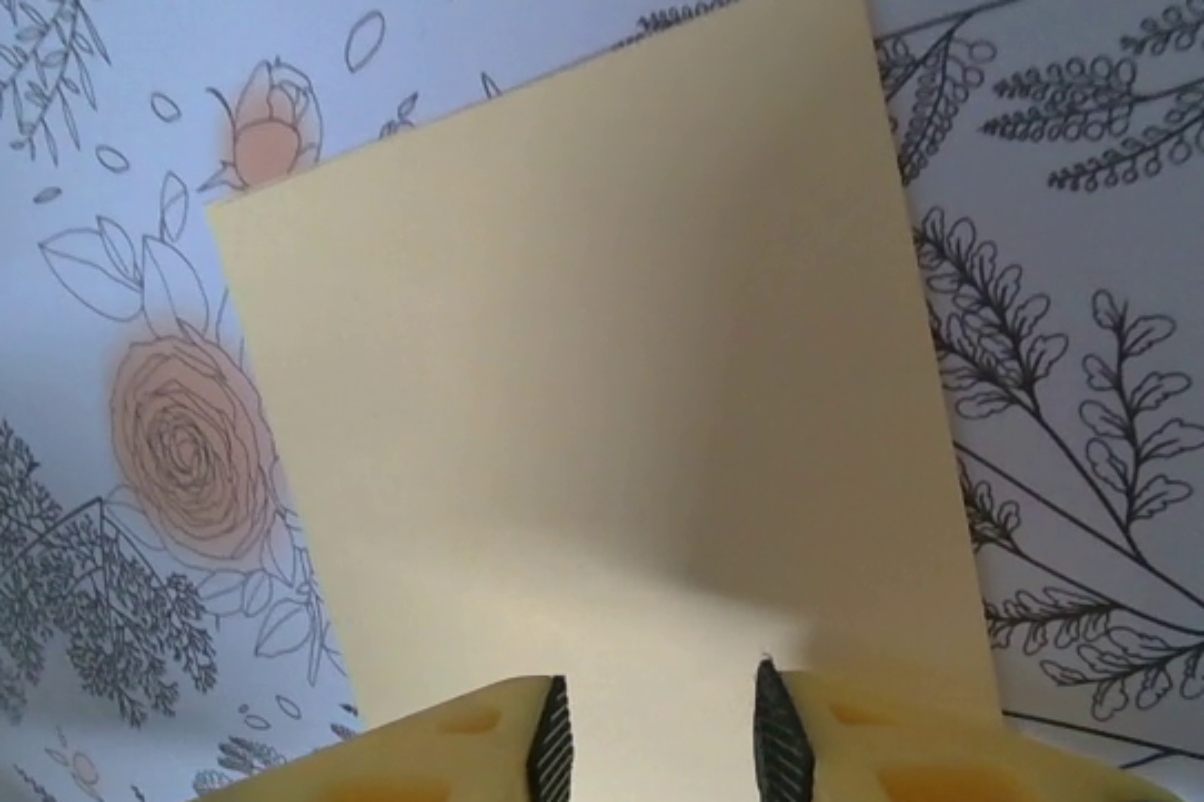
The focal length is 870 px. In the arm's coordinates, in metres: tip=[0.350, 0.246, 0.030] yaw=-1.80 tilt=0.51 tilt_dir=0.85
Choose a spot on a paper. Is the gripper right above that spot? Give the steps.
Paper: pixel (592, 338)
Going straight down, the gripper lands at: (722, 643)
Gap right in the image ≈ -0.017 m
Gap up in the image ≈ 0.037 m
Image right, in the arm's axes = (cos(yaw), sin(yaw)) = (cos(-1.80), sin(-1.80)) = (-0.227, -0.974)
Image up, in the arm's axes = (-sin(yaw), cos(yaw)) = (0.974, -0.227)
Move = gap right * image right + gap up * image up = -0.017 * (-0.227, -0.974) + 0.037 * (0.974, -0.227) = (0.040, 0.008) m
New position = tip + move = (0.350, 0.246) + (0.040, 0.008) = (0.390, 0.254) m
Distance to move = sqrt(0.040^2 + 0.008^2) = 0.041 m
Lined up (within 0.02 m)? 0.041 >= 0.02, so no
